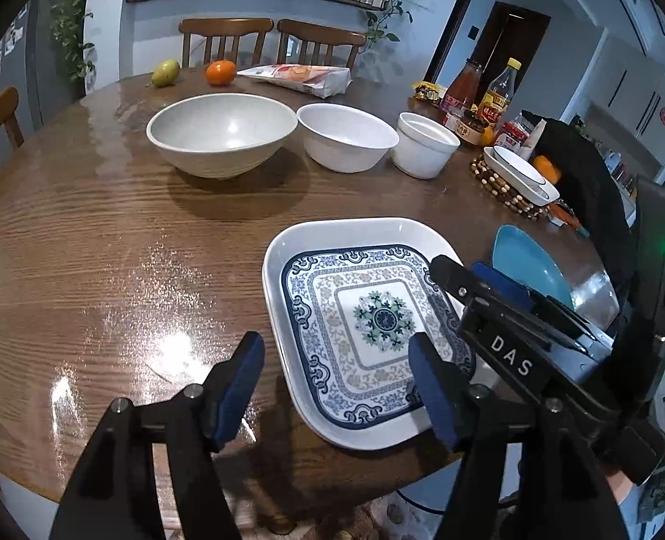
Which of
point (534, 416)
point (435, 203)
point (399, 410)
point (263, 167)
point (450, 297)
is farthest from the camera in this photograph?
point (435, 203)

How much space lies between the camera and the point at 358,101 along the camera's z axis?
0.477 metres

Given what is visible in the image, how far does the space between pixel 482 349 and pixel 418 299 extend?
97 millimetres

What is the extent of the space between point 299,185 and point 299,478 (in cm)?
23.6

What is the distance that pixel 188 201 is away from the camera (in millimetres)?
208

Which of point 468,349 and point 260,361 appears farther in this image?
point 468,349

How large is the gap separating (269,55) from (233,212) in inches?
53.90

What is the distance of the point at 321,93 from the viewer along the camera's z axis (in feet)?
1.377

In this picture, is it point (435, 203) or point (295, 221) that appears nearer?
point (295, 221)

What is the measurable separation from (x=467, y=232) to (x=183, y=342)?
28.8 centimetres

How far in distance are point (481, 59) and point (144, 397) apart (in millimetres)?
4051

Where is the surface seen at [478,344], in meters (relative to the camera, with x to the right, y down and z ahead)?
(0.058, 0.030, 0.095)

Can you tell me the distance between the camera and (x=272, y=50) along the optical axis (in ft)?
3.377

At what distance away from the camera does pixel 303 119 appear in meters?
0.265

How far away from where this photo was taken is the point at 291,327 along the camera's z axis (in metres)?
0.154

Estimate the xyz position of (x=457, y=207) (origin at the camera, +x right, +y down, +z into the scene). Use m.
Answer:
(0.154, -0.077, 0.305)

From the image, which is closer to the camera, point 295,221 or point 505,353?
point 505,353

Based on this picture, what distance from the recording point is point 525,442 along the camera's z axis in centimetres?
5.7

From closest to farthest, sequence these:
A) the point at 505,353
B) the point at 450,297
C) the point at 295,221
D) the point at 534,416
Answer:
1. the point at 534,416
2. the point at 505,353
3. the point at 450,297
4. the point at 295,221

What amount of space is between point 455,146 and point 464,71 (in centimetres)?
39.3

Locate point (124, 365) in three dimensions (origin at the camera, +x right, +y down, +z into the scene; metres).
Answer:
(-0.122, 0.056, 0.118)

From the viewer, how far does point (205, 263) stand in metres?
0.177

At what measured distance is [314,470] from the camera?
115mm
